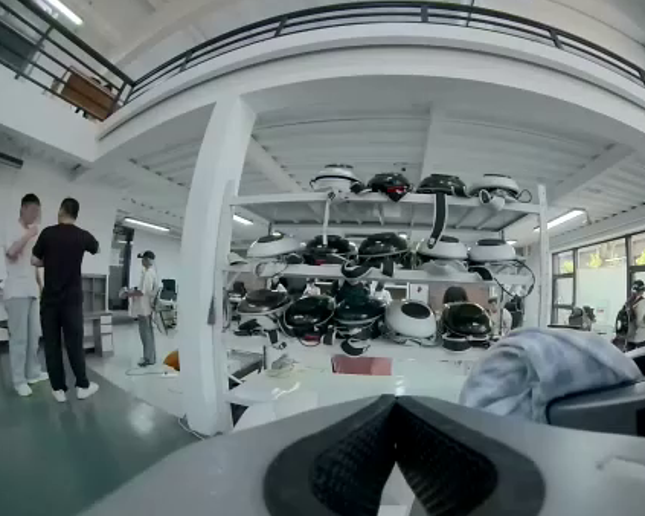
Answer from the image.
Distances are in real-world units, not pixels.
How far from the spot at (558, 193) is the spot at (415, 90)? A rough figure will do.
2.5 m
Depth-wise, the spot at (406, 228) or the spot at (558, 193): which comes first?
The spot at (406, 228)
Need depth of the spot at (415, 90) from the camera. A rough figure will do.
1.3 m
Please identify which of the spot at (272, 164) and the spot at (542, 110) is nearest the camera.
The spot at (542, 110)
Which has the larger depth value, the spot at (566, 284) or the spot at (284, 339)?
The spot at (566, 284)
